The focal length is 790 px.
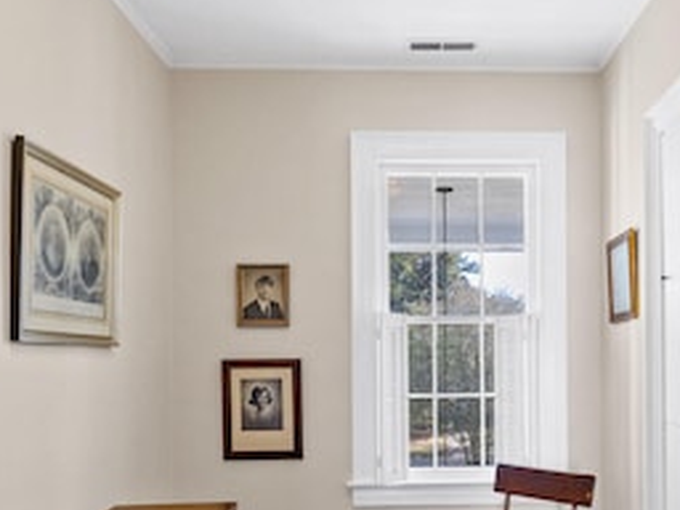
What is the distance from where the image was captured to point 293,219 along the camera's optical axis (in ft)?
13.1

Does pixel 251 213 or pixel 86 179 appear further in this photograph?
pixel 251 213

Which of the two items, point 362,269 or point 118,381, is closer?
point 118,381

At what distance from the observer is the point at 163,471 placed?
3.76 meters

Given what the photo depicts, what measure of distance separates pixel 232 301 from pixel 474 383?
1253 millimetres

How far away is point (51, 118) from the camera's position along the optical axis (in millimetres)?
2819

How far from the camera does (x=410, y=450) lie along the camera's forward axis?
383 centimetres

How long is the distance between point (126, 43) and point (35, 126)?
97cm

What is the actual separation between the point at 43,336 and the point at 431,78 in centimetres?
225

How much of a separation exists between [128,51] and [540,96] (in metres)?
1.87

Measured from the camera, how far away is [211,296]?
3972 mm

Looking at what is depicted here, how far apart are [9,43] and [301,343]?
6.08ft

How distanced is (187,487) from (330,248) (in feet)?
4.42

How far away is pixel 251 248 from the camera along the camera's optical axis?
3985 millimetres

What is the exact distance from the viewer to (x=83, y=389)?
2.95 metres

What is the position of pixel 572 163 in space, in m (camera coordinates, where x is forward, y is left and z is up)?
(3.84, -1.16, 0.45)

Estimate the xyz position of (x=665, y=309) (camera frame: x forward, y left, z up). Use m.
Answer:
(2.78, -1.22, -0.20)

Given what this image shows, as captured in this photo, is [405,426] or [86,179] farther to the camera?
[405,426]

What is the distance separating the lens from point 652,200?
2.95m

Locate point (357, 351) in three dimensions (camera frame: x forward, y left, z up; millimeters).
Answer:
(3848, -99, -483)

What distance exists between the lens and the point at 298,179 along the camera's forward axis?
13.1 ft

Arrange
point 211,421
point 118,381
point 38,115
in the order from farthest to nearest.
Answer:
point 211,421
point 118,381
point 38,115

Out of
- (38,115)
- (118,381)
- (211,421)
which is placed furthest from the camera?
(211,421)
